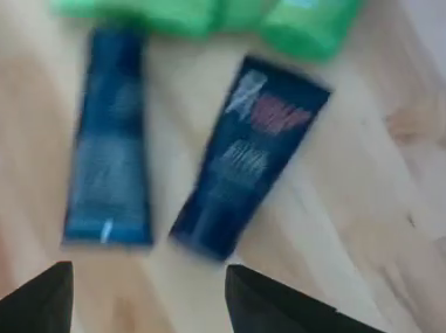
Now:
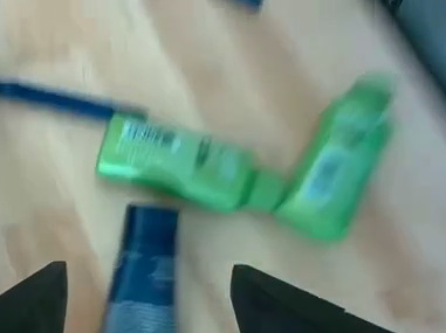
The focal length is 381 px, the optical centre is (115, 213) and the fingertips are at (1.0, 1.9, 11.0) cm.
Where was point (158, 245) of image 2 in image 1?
[123, 66]
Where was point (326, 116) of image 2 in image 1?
out of view
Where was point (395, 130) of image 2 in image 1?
out of view
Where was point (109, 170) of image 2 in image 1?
[71, 2]
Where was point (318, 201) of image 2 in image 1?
[309, 4]
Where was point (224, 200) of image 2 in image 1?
[196, 17]
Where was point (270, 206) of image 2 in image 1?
[253, 19]
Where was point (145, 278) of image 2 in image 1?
[110, 107]
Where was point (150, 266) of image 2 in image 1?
[115, 94]
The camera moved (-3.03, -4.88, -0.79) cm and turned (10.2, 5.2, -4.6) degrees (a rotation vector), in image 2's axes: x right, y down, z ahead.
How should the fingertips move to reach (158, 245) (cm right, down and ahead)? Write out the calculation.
Match in image 1: (123, 66)
Lens distortion: small
With the camera's turn undone = (123, 66) rotated by (-10.2, -5.2, 4.6) degrees = (97, 139)
Parallax in y = 139 - 245 = -106 px
Pixels from centre = 139 - 213 = -74 px
Depth = (focal length · move down - pixels from centre · move ahead) / parallax = (381 · (-4.88) - (-74) · (-0.79)) / (-106) = (-1859.28 - 58.46) / (-106) = -1917.74 / (-106) = 18.1 cm
Right of the camera = (x - centre x) · depth / focal length = (158 - 115) · 18.1 / 381 = 2.0 cm
Down from the camera = (y - centre y) · depth / focal length = (245 - 213) · 18.1 / 381 = 1.5 cm
From the fingertips = (right, down, depth) - fingertips = (2.0, 1.5, 18.1) - (1.0, 1.9, 11.0) = (1.0, -0.4, 7.1) cm
Would closing now pinch that exact spot? no
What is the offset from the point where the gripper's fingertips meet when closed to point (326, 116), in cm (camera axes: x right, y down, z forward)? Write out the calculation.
Match in image 1: out of view, so can't triangulate
Depth by eye ≈ 22.2 cm
Right of the camera = (x - centre x) · depth / focal length = (326 - 115) · 22.2 / 381 = 12.3 cm
Down from the camera = (y - centre y) · depth / focal length = (116 - 213) · 22.2 / 381 = -5.7 cm
From the fingertips = (right, down, depth) - fingertips = (12.3, -5.7, 22.2) - (1.0, 1.9, 11.0) = (11.3, -7.6, 11.2) cm
Would closing now pinch that exact spot? no
